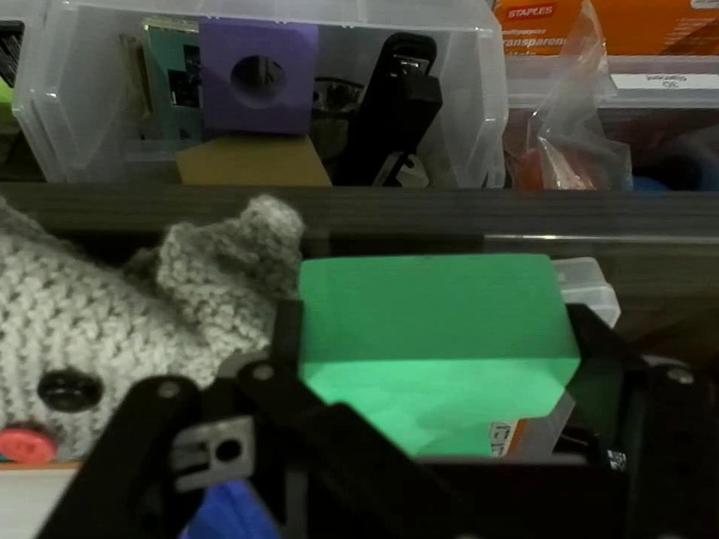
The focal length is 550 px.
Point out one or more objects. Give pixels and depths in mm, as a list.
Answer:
- green block (436, 311): 148 mm

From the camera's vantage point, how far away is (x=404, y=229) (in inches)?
7.85

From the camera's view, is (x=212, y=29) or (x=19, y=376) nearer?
(x=19, y=376)

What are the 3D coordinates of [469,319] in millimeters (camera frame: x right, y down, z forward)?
(29, 13, 146)

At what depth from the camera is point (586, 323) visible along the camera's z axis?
152 millimetres

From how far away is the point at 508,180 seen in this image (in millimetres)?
387

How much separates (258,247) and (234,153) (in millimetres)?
234

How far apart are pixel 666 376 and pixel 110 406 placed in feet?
0.502

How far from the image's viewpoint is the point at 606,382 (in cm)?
13.9

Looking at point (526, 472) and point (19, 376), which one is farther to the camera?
point (19, 376)

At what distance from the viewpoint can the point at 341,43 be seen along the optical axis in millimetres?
385

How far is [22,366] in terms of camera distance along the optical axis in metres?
0.150

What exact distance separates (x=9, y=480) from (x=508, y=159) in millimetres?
341

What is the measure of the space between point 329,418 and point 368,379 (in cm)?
4.8

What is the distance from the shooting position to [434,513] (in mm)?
73

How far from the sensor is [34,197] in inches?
7.70

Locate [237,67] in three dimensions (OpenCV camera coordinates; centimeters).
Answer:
(-8.1, -13.4, 35.8)

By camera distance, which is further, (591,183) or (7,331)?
(591,183)
